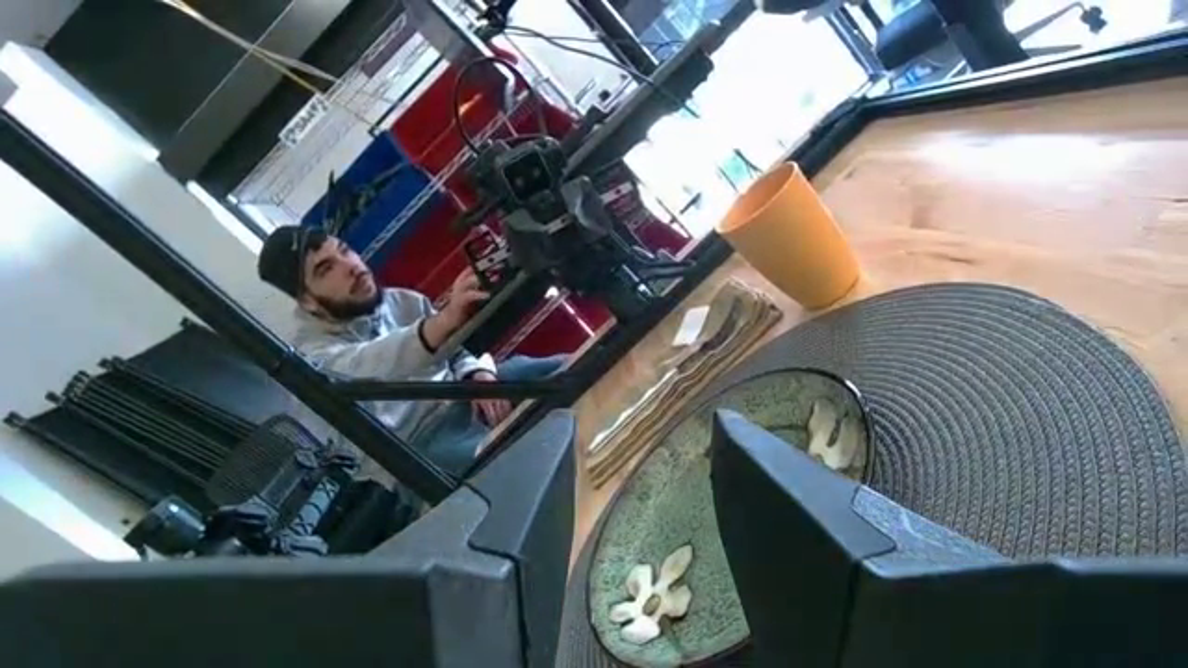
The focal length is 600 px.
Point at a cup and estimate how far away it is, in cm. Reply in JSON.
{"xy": [782, 231], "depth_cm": 44.8}
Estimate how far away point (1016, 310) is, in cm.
32.6
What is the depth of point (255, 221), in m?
2.979
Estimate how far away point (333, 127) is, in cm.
272.5
